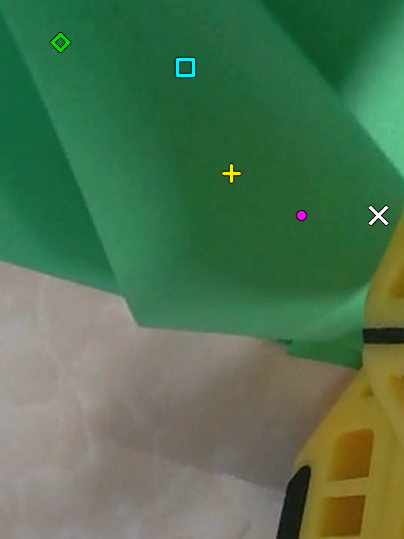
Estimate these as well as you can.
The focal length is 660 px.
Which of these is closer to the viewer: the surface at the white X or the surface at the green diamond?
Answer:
The surface at the green diamond is nearer.
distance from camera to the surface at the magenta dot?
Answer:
Looks like 0.110 m.
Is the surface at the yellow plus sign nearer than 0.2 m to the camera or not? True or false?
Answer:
True
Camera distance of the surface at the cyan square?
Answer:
Its depth is about 0.092 m.
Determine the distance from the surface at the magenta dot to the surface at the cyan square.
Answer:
It's about 0.032 m.
